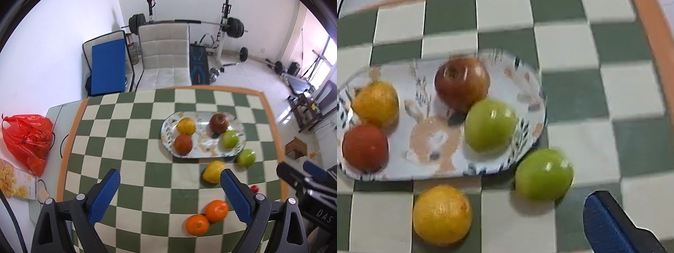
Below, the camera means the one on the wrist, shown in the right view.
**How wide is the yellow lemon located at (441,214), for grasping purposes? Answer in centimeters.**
6.2

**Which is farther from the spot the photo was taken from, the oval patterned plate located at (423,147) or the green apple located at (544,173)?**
oval patterned plate

